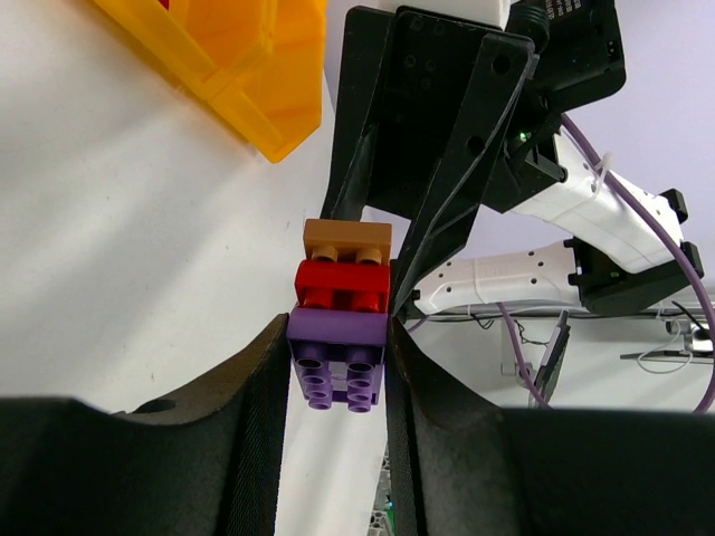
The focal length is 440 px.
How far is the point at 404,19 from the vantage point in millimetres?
188

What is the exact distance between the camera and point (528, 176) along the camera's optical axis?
12.49 inches

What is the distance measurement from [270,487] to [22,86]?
0.892 feet

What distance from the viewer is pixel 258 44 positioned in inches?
13.93

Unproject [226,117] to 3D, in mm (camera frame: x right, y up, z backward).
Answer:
(-118, 140, -397)

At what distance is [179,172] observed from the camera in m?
0.371

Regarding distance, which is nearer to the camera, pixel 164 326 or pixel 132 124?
pixel 132 124

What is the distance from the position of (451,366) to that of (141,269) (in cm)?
93.0

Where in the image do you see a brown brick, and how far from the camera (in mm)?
[348, 237], 151 mm

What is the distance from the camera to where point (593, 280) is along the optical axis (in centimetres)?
46.6

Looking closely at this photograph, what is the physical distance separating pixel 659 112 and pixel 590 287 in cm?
36.8

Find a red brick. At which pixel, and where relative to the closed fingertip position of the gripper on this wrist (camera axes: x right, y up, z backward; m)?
(343,285), offset (0.002, 0.013, 0.006)

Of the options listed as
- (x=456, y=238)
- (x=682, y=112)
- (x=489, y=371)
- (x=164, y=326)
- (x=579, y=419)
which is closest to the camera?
(x=579, y=419)

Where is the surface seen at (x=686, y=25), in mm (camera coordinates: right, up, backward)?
(440, 327, -577)

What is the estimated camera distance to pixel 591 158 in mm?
366

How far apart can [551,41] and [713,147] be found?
606 mm

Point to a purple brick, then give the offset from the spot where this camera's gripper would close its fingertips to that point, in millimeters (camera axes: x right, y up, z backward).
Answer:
(339, 354), offset (0, -10, 5)

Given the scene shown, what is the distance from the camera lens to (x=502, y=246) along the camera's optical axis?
86.3 centimetres

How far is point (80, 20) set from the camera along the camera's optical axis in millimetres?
285

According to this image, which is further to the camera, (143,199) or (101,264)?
(143,199)
